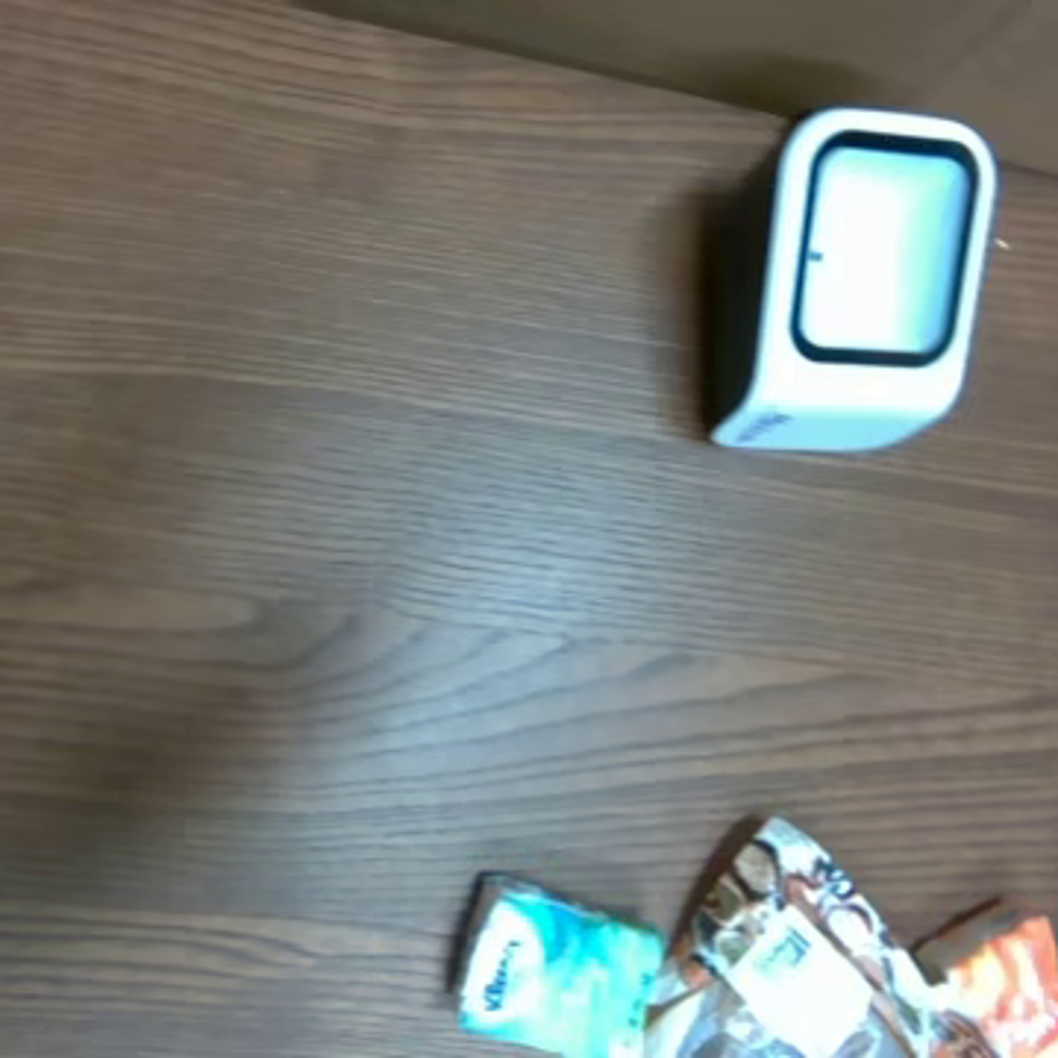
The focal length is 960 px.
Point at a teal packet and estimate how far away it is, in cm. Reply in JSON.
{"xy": [556, 959], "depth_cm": 36.4}
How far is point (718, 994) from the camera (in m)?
0.381
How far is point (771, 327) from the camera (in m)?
0.362
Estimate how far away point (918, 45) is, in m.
0.399
